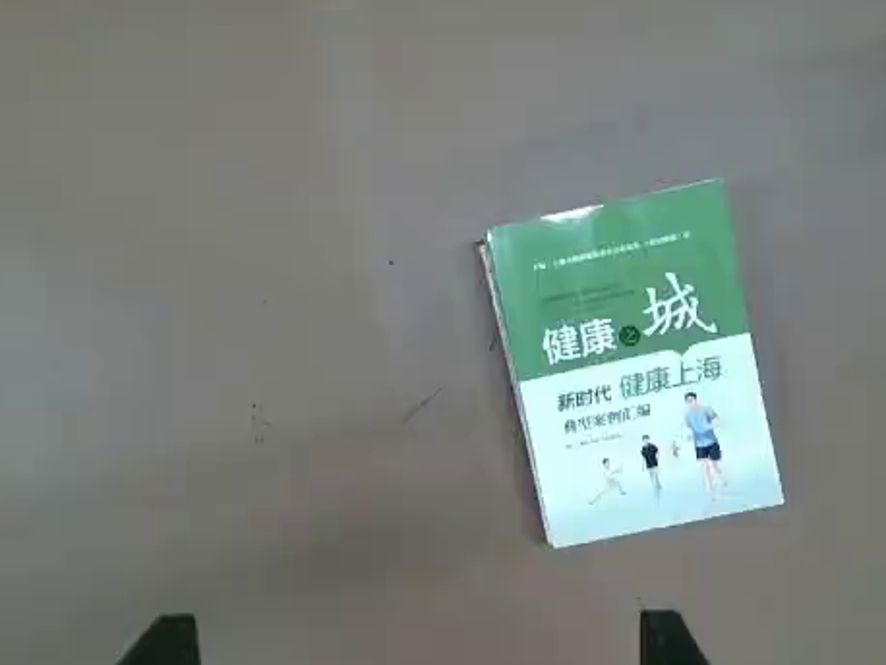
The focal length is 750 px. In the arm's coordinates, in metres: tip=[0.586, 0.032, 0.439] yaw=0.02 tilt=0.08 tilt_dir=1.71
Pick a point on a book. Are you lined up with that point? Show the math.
Book: at (616, 296)
Spot straight below the gripper: (463, 401)
Gap right in the picture ≈ 0.111 m
Gap up in the picture ≈ 0.079 m
Picture right, in the arm's axes = (cos(yaw), sin(yaw)) = (cos(0.02), sin(0.02)) = (1.000, 0.020)
Picture up, in the arm's axes = (-sin(yaw), cos(yaw)) = (-0.020, 1.000)
Move = gap right * picture right + gap up * picture up = 0.111 * (1.000, 0.020) + 0.079 * (-0.020, 1.000) = (0.109, 0.081) m
Target = tip + move = (0.586, 0.032) + (0.109, 0.081) = (0.695, 0.113) m
Distance to move = sqrt(0.109^2 + 0.081^2) = 0.136 m
Lined up (within 0.02 m)? 0.136 >= 0.02, so no
